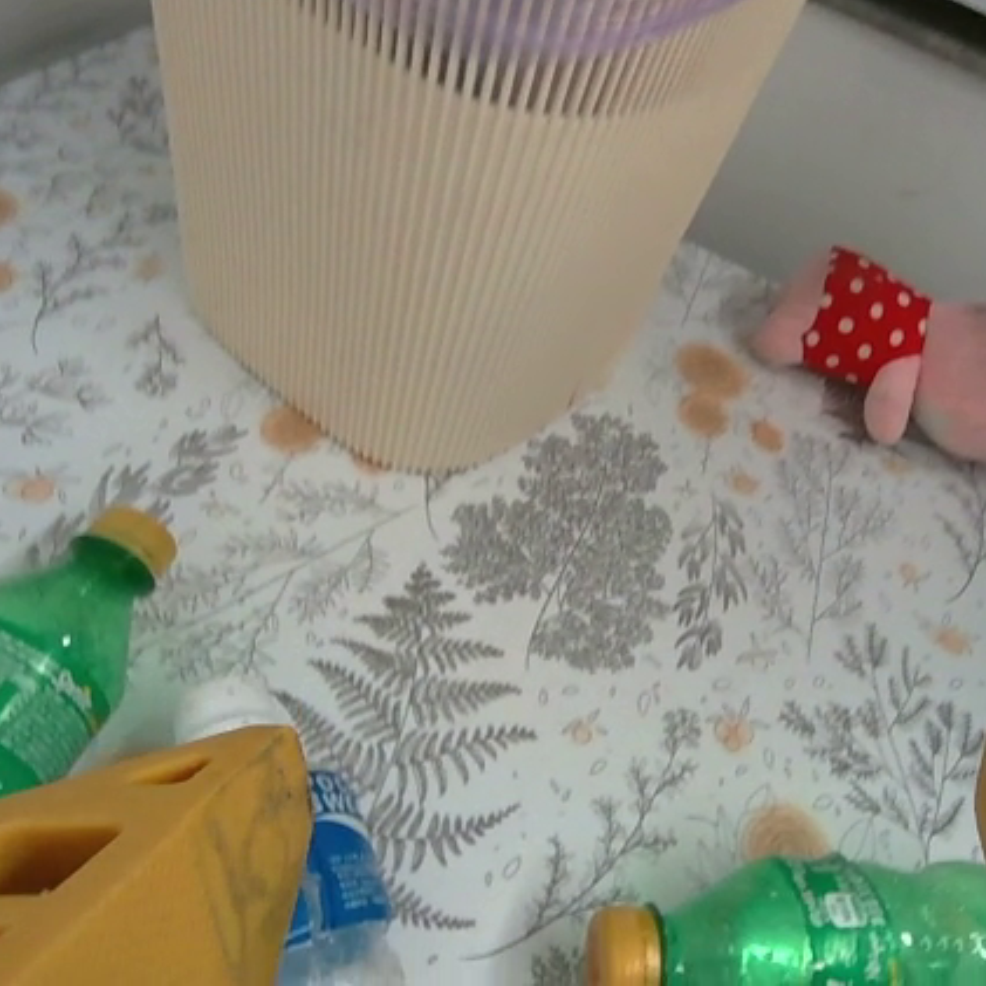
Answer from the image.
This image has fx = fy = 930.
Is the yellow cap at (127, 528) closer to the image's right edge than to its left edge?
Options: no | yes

no

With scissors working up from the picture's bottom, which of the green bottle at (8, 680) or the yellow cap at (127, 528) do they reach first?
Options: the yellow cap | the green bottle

the green bottle

